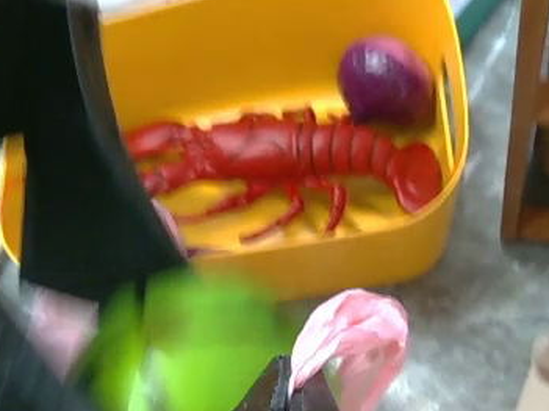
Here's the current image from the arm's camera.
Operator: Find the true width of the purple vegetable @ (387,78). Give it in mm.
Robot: Approx. 69 mm.
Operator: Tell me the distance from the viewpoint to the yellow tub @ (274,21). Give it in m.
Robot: Approx. 0.453 m.
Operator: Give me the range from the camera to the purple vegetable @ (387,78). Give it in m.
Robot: Approx. 0.437 m.
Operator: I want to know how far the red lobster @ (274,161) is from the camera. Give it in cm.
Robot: Approx. 43.8 cm.
